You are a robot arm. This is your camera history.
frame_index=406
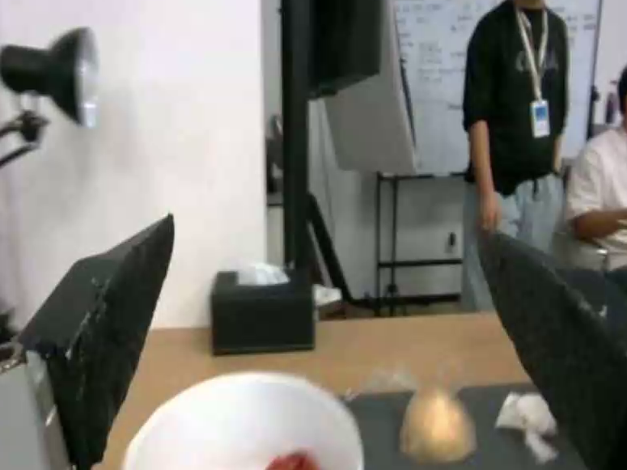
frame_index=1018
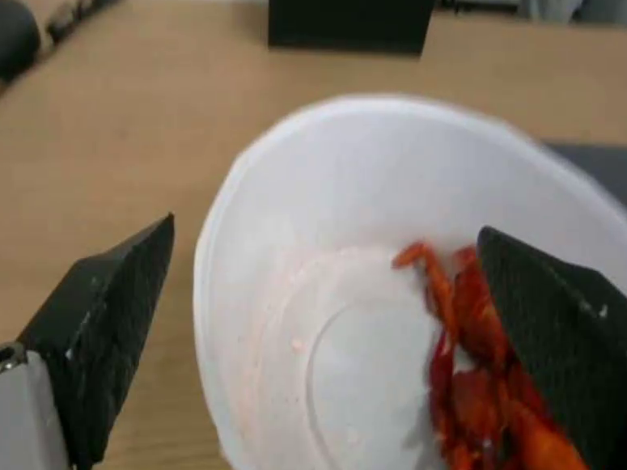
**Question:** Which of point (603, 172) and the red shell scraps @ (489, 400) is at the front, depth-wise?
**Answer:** The red shell scraps @ (489, 400).

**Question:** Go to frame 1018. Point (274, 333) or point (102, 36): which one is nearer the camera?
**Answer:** Point (274, 333).

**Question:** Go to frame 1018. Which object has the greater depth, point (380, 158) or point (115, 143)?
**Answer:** Point (115, 143).

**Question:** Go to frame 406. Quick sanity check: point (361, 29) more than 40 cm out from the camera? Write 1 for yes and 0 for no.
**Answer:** 1

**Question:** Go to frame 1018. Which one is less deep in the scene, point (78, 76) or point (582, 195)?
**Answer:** Point (582, 195).

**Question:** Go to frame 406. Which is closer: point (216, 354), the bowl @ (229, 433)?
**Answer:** The bowl @ (229, 433).

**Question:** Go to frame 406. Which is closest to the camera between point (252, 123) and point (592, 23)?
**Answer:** Point (252, 123).

